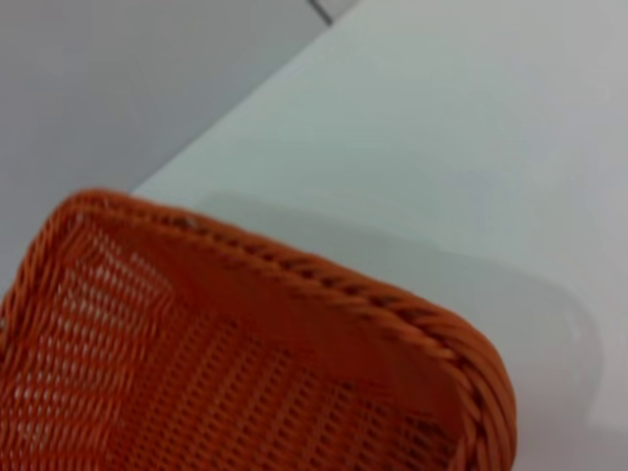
[request] How far away does the surface at x=75, y=232 sit from the point where this was shot?
A: 34.0 cm B: 48.2 cm C: 68.4 cm
[reply] A
[request] Find the depth of the surface at x=572, y=439.
A: 26.2 cm B: 49.7 cm C: 7.3 cm D: 13.8 cm
[reply] A
[request] Tell me whether the surface at x=190, y=378 is closer to the camera than the surface at x=92, y=181.
A: No B: Yes
[reply] B
[request] Need the camera-distance difference: the surface at x=93, y=33 minus the surface at x=607, y=78.
A: 12.0 cm B: 24.1 cm C: 6.0 cm
[reply] C
[request] how far away is the surface at x=75, y=232 from the surface at x=93, y=33
A: 12.4 cm B: 4.5 cm C: 7.4 cm
[reply] A
[request] What's the as-the-crow-flies distance from the surface at x=190, y=378 to the surface at x=572, y=439?
A: 22.7 cm B: 10.8 cm
[reply] A
[request] How far does the camera sit from the surface at x=470, y=136?
A: 64.6 cm B: 33.6 cm
[reply] B
